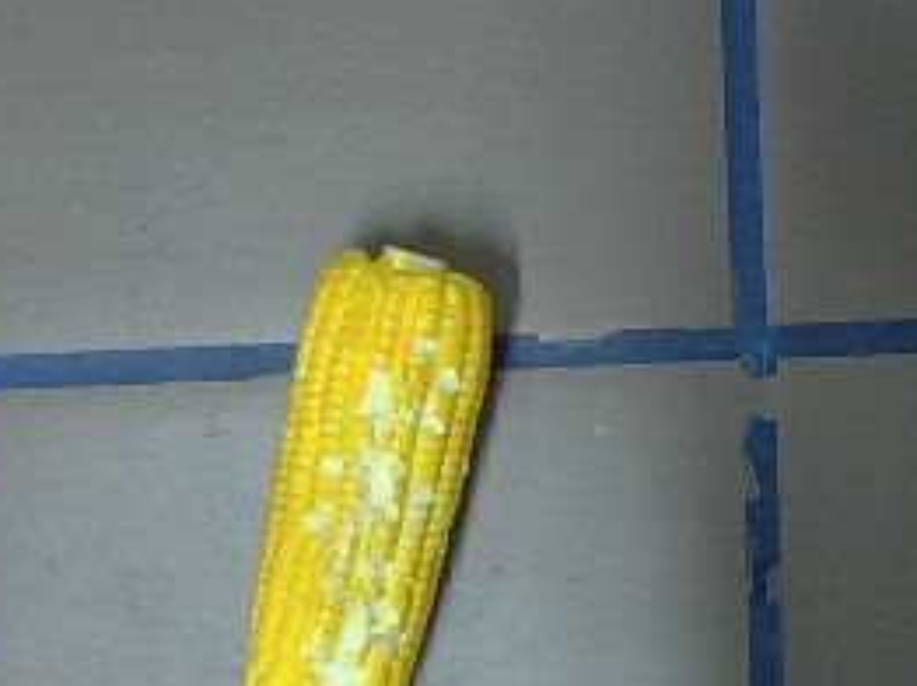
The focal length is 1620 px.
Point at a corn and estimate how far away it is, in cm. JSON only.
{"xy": [393, 358], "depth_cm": 42.3}
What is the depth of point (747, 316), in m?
0.471
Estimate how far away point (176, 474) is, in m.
0.474
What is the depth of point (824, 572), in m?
0.479
